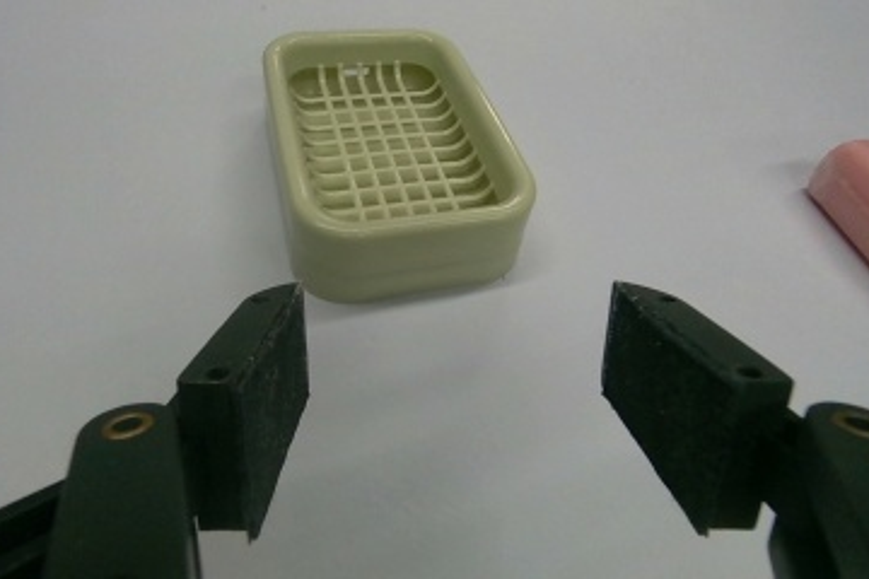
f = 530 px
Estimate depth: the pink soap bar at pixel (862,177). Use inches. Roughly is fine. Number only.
9
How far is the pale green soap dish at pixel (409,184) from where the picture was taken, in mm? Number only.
199
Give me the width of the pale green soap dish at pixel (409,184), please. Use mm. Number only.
85
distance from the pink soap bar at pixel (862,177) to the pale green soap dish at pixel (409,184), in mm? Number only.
192
